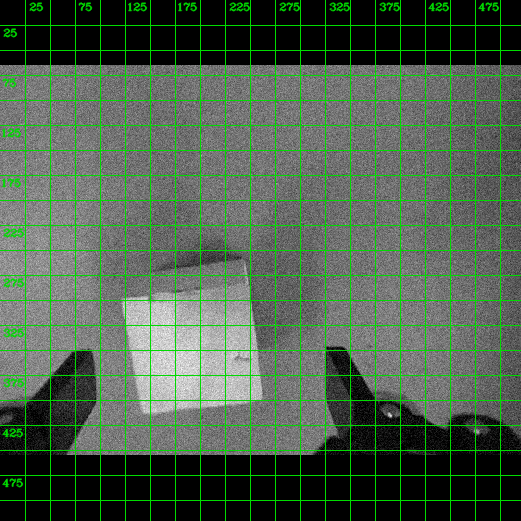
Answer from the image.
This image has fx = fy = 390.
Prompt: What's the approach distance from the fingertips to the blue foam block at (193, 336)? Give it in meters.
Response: 0.033

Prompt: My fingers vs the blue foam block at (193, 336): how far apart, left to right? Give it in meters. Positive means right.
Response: -0.012

